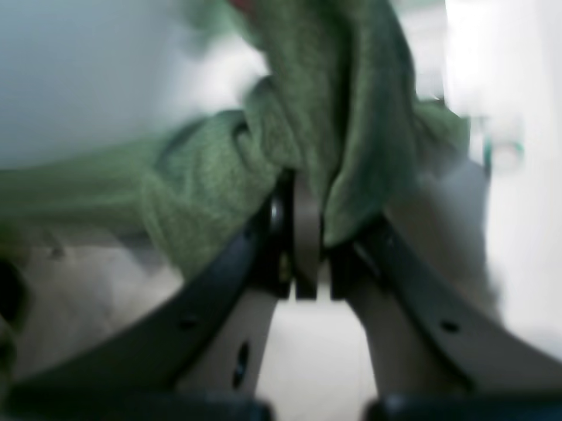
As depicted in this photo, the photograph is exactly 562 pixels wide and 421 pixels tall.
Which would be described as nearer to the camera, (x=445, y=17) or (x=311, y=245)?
(x=311, y=245)

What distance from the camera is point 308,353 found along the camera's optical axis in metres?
0.493

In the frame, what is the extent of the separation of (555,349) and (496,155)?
25.9 centimetres

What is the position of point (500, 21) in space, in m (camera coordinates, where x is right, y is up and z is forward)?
(0.343, 0.295, 0.462)

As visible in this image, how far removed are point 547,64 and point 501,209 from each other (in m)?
0.227

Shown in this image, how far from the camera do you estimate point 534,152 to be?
40.4 centimetres

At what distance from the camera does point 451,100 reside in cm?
47.7

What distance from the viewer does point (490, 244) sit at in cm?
40.4

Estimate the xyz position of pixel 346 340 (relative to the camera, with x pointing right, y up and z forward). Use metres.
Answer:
(0.099, -0.193, 0.468)

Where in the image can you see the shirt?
(304, 88)

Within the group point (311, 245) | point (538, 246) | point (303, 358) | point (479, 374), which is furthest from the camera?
point (303, 358)

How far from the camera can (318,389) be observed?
47.3cm

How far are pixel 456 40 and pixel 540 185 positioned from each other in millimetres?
268

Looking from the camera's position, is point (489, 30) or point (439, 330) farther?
point (489, 30)

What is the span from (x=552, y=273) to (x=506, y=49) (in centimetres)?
33.8

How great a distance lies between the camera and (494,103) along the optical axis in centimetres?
44.4

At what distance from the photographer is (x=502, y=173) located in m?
0.418

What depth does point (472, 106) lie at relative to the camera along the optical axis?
46.0cm
